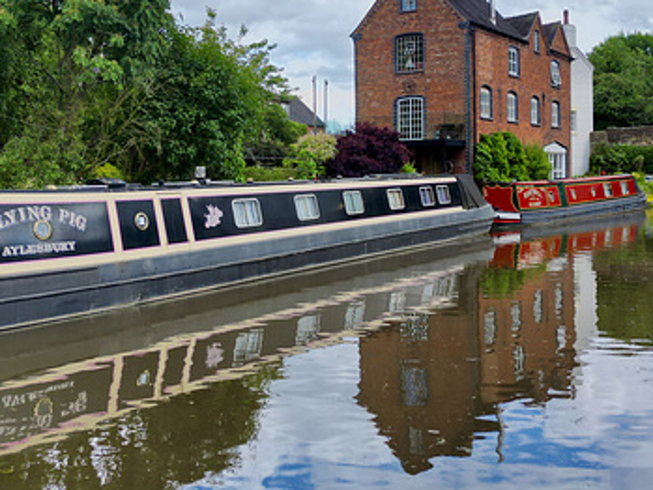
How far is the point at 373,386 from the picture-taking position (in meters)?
6.73

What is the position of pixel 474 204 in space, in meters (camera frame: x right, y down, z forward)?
(3.97, -1.10, 19.95)

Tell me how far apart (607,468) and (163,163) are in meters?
16.1

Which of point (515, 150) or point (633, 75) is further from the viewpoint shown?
point (633, 75)

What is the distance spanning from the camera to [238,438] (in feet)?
18.0

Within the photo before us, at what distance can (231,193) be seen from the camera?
12.5 metres

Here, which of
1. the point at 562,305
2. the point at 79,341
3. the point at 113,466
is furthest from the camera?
the point at 562,305

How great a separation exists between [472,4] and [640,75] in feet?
105

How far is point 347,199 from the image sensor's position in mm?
15360

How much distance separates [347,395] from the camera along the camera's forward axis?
6.49 metres

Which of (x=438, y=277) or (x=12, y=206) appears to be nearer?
(x=12, y=206)

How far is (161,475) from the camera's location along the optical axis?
4.84 metres

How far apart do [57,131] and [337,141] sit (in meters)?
10.8

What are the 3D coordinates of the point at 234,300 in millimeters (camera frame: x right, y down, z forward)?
(-1332, 785, 11046)

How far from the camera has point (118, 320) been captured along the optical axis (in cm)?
965

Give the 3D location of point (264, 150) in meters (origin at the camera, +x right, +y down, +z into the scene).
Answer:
(-2.40, -3.70, 28.89)

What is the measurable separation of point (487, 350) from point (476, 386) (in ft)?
4.40

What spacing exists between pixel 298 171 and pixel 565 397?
17.3 meters

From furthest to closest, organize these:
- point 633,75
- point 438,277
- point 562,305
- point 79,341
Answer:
point 633,75 → point 438,277 → point 562,305 → point 79,341

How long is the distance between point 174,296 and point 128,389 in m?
4.43

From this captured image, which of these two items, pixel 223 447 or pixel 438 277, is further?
pixel 438 277

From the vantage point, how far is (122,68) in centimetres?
1481

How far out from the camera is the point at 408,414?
599cm
